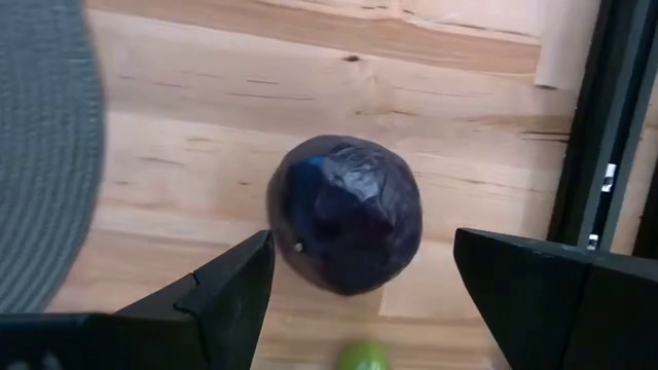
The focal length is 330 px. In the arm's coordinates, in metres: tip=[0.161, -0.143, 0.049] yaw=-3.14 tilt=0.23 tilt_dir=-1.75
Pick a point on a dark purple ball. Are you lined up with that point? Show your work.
Dark purple ball: pixel (344, 215)
Spot straight below the gripper: (362, 236)
Offset right in the image ≈ -0.007 m
Offset up in the image ≈ 0.007 m
Image right, in the arm's axes = (cos(yaw), sin(yaw)) = (cos(-3.14), sin(-3.14)) = (-1.000, -0.002)
Image up, in the arm's axes = (-sin(yaw), cos(yaw)) = (0.002, -1.000)
Move = offset right * image right + offset up * image up = -0.007 * (-1.000, -0.002) + 0.007 * (0.002, -1.000) = (0.007, -0.007) m
Goal = tip + move = (0.161, -0.143) + (0.007, -0.007) = (0.168, -0.150) m
Distance to move = sqrt(0.007^2 + (-0.007)^2) = 0.010 m
Lined up (within 0.02 m)? 0.010 < 0.02, so yes
